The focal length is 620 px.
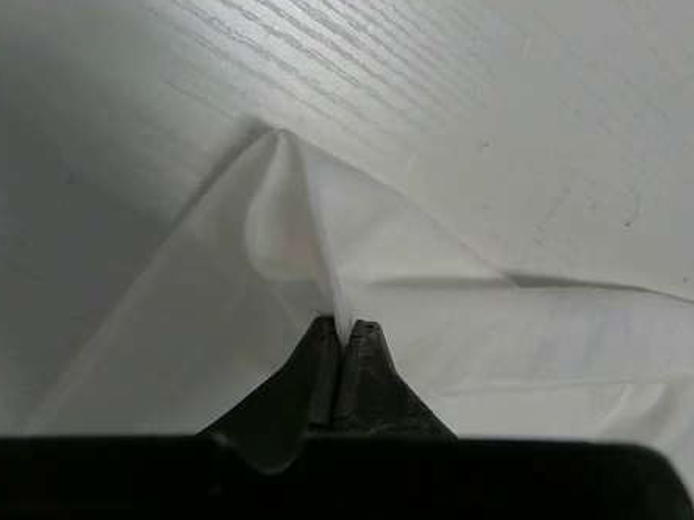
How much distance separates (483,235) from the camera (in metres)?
0.188

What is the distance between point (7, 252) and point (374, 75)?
9.9 centimetres

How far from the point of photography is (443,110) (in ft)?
0.551

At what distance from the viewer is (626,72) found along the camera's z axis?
7.15 inches

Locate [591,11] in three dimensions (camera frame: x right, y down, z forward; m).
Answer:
(0.069, -0.070, 0.170)

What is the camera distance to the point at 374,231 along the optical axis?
17.4 centimetres

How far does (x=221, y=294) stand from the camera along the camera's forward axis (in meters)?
0.169

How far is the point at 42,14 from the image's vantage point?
13.1 centimetres

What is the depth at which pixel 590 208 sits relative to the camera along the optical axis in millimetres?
197

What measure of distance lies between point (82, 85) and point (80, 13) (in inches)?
0.59

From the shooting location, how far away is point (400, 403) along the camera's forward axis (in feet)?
0.301

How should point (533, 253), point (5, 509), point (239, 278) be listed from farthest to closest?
point (533, 253)
point (239, 278)
point (5, 509)

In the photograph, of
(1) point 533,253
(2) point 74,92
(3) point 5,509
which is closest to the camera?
(3) point 5,509

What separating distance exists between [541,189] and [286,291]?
0.277ft

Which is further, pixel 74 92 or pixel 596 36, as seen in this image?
pixel 596 36

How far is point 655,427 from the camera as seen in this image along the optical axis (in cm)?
25.2

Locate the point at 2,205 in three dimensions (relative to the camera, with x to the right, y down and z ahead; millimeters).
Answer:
(-79, -13, 143)

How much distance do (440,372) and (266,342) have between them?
0.196 feet

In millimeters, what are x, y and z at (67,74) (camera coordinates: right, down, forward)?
(-61, -41, 137)

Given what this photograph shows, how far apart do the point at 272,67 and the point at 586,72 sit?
93 mm

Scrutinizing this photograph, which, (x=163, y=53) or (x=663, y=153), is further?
(x=663, y=153)

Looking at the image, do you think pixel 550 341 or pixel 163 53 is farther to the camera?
pixel 550 341

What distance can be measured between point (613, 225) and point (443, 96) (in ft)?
0.264
